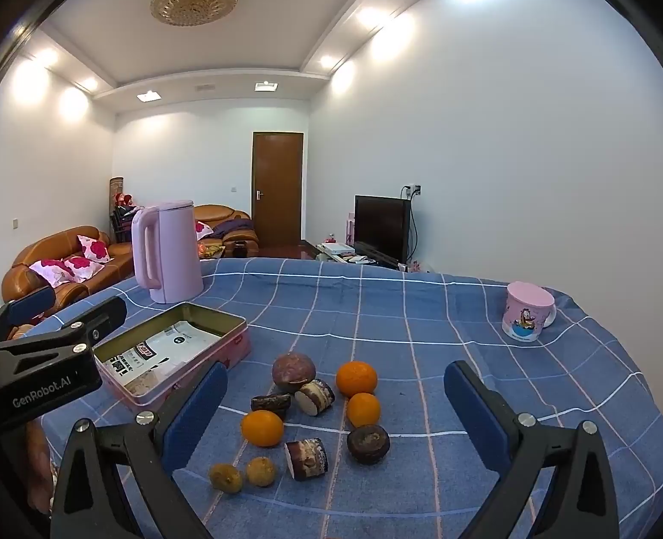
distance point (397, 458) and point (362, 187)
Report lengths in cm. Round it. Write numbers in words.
Two hundred fifty-three centimetres.

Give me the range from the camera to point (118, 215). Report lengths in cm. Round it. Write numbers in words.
Two hundred ninety-four centimetres.

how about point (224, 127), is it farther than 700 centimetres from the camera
No.

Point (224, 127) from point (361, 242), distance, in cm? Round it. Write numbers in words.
Three hundred thirty-one centimetres.

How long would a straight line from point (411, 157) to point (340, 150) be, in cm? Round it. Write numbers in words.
One hundred forty-five centimetres.

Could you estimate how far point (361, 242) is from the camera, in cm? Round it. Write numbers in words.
Two hundred thirty centimetres.

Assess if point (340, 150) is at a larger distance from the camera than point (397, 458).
Yes.

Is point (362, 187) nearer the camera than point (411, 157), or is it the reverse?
Point (411, 157).

